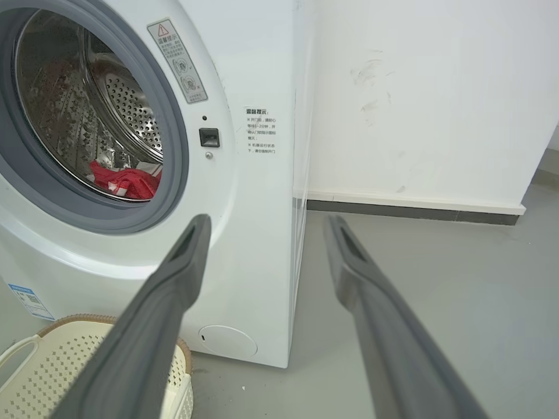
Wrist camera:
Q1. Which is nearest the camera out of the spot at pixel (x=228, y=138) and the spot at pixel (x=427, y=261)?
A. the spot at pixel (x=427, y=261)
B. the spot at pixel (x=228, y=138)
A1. B

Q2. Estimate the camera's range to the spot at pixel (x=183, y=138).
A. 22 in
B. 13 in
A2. B

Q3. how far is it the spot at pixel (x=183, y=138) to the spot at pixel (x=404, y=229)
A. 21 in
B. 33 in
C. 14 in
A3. B

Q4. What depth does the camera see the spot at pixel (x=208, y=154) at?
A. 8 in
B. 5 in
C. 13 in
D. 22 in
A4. C

